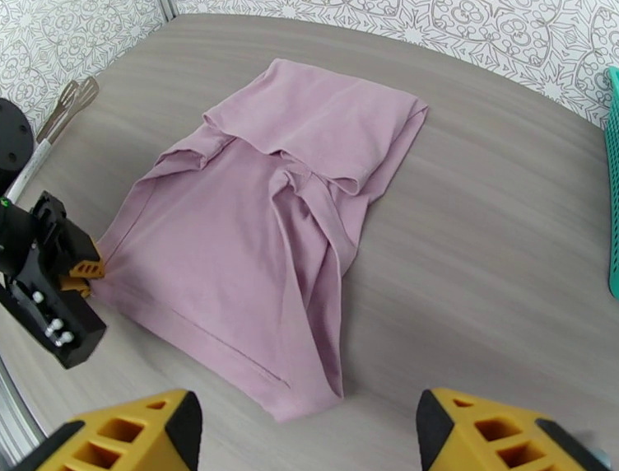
From this vantage point, how far off is the surface at (x=202, y=384) (cm)? Format: JSON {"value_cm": 24.4}
depth from camera for the surface at (x=165, y=321)
Answer in cm. Format: JSON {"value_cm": 27.3}
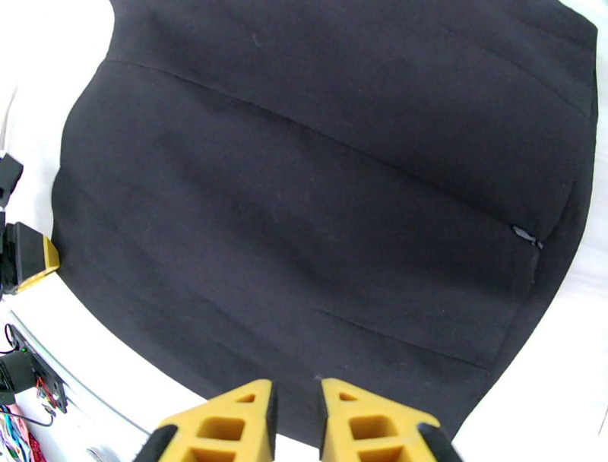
From this vantage point, how far off is the surface at (x=157, y=144) (cm)? Format: JSON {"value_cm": 20.6}
depth from camera for the surface at (x=239, y=248)
Answer in cm. Format: JSON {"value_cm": 19.1}
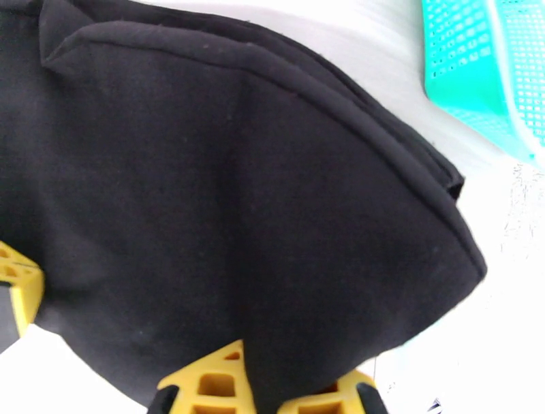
From this vantage point, how far off is the surface at (x=101, y=83) (cm)? Format: JSON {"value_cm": 13.1}
depth from camera for the surface at (x=208, y=163)
Answer in cm. Format: JSON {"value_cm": 15.5}
